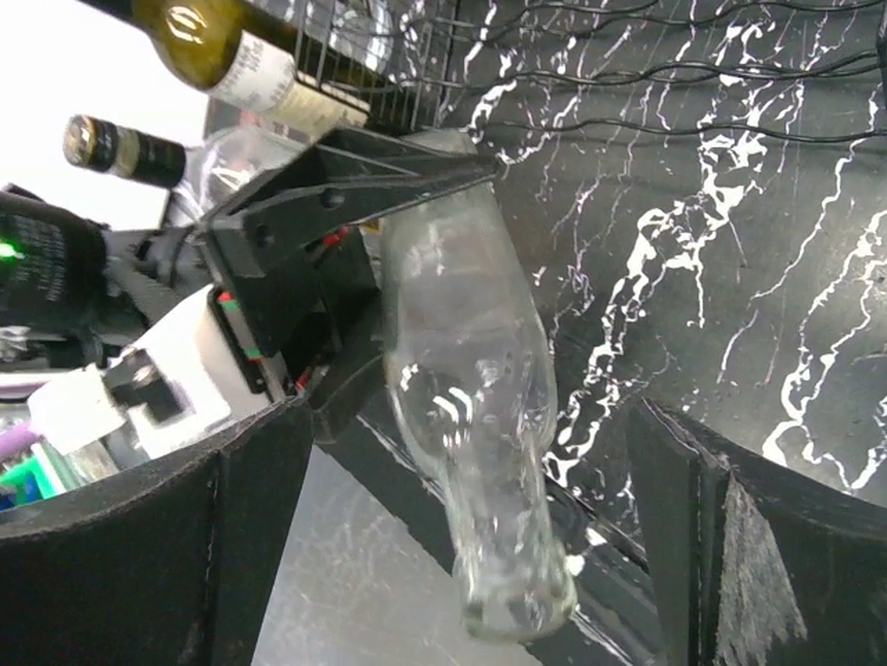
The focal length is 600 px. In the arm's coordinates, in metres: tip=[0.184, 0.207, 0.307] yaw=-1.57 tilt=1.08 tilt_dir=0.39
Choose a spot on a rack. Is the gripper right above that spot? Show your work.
Rack: at (692, 67)
Going straight down, the gripper lands at: (741, 394)
Gap right in the picture: about -0.023 m
Gap up in the picture: about 0.228 m
Picture right, in the arm's axes = (cos(yaw), sin(yaw)) = (cos(-1.57), sin(-1.57)) = (0.001, -1.000)
Picture up, in the arm's axes = (-sin(yaw), cos(yaw)) = (1.000, 0.001)
Move = gap right * picture right + gap up * picture up = -0.023 * (0.001, -1.000) + 0.228 * (1.000, 0.001) = (0.228, 0.023) m
Goal = tip + move = (0.184, 0.207) + (0.228, 0.023) = (0.412, 0.230) m
Length of the move = sqrt(0.228^2 + 0.023^2) = 0.229 m
Lined up (within 0.02 m)? 0.229 >= 0.02, so no
